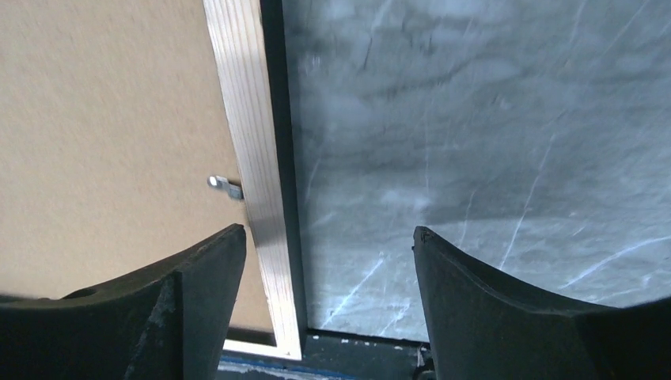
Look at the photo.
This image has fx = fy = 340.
depth to point (378, 330) - 9 inches
distance camera to point (583, 116) - 5 inches
point (327, 27) depth estimate - 4 inches
camera-to-point (168, 271) distance - 3 inches
shallower of point (257, 23) and point (409, 228) - point (257, 23)
camera range to point (583, 54) - 4 inches
